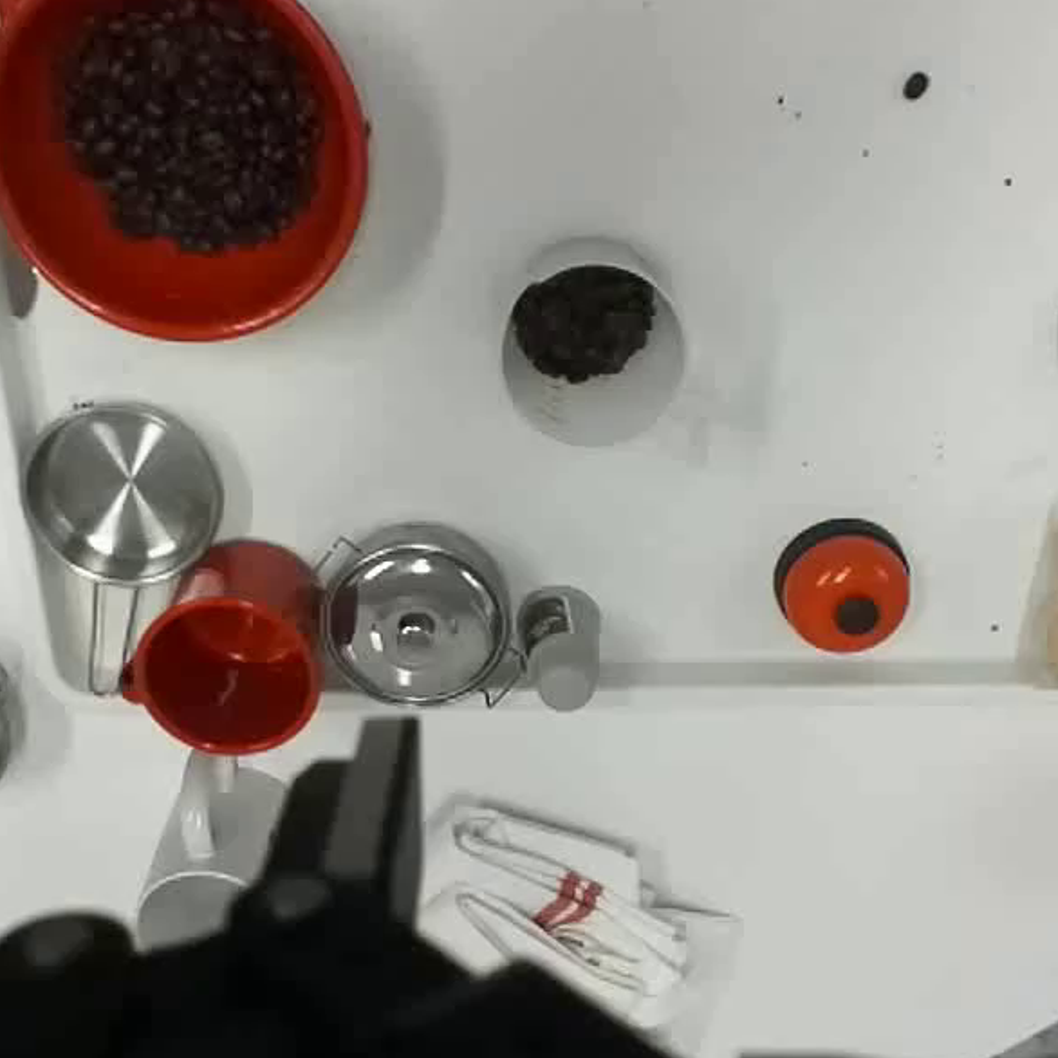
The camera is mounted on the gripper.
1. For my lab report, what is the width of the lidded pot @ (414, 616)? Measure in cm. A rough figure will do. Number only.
10
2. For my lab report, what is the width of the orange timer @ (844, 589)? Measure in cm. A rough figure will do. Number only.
7
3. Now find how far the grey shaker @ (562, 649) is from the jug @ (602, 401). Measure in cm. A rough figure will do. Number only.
13
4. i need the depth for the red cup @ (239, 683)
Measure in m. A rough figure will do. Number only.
0.71
